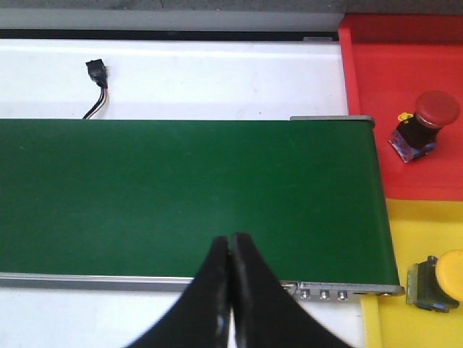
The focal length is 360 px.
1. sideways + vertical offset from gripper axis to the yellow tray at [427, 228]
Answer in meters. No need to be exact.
0.19 m to the right and 0.11 m down
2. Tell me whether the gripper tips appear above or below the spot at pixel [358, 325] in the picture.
above
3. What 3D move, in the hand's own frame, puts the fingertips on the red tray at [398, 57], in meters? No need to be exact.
0.21 m to the right, 0.04 m up and 0.38 m forward
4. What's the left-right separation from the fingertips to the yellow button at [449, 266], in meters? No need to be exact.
0.16 m to the right
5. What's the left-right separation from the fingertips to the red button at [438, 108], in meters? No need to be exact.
0.19 m to the right
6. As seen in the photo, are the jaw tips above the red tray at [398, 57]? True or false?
false
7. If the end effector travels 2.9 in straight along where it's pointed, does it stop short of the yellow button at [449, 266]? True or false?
true
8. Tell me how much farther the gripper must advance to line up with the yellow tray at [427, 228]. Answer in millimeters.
214 mm
